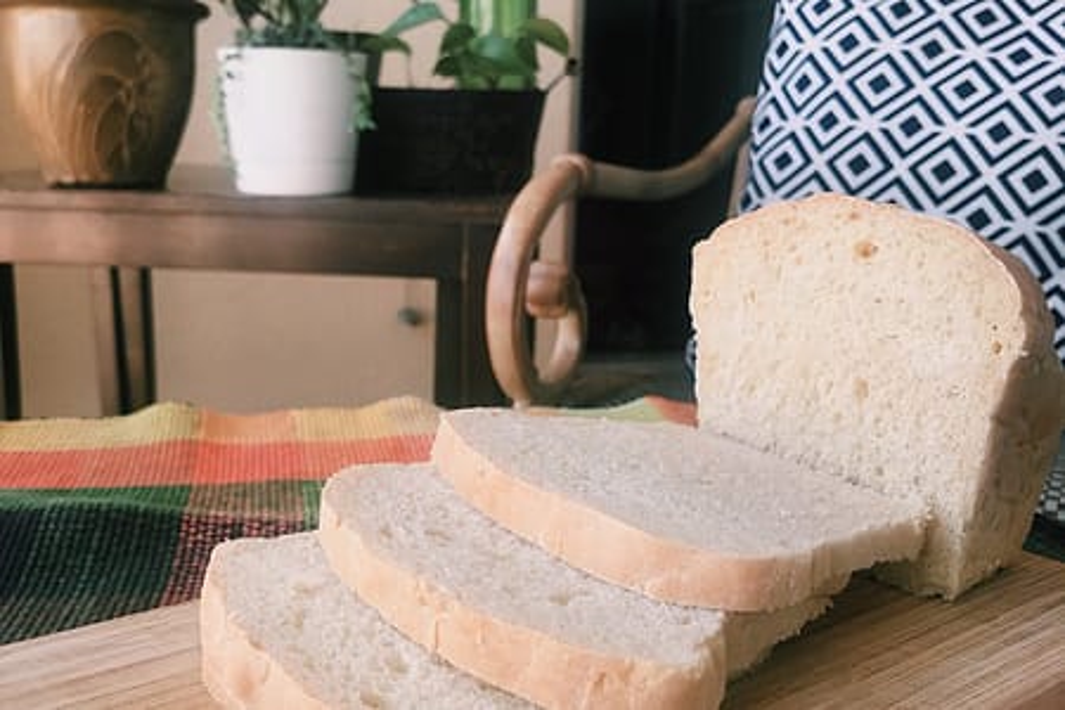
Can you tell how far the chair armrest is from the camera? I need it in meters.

1.32 meters

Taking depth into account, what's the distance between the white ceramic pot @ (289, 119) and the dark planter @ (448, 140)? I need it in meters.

0.13 meters

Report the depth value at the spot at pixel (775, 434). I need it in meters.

1.06 meters

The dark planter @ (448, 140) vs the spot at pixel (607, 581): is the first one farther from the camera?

yes

